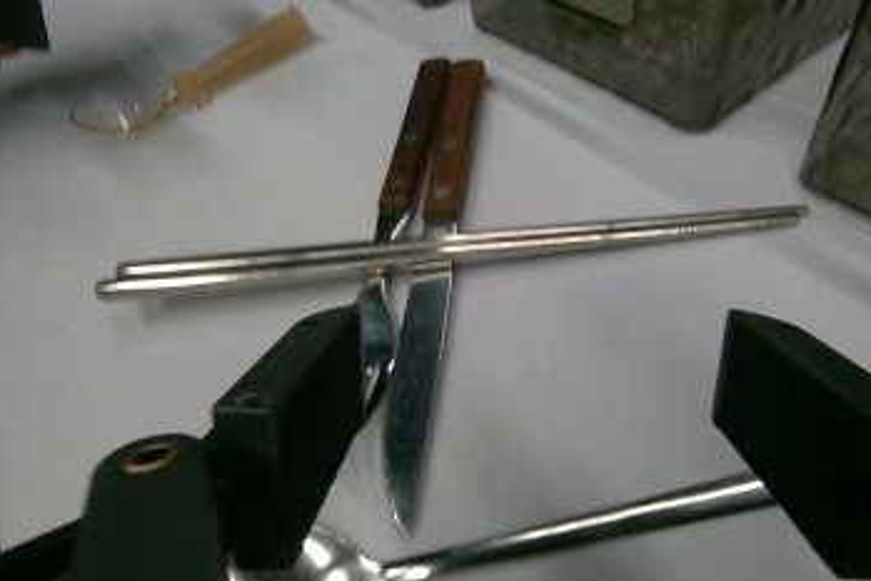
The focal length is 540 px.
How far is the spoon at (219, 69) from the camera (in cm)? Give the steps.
Physical span: about 12.9 cm
Opposite edges: (90, 130), (307, 29)
Apparent span = sqrt((307 - 90)^2 + (130 - 29)^2) = 239 px
Distance = focal length * physical span / apparent span = 540 * 12.9 / 239 = 29.1 cm
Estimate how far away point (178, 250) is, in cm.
22.0
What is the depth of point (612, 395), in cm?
15.4
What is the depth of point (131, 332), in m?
0.20
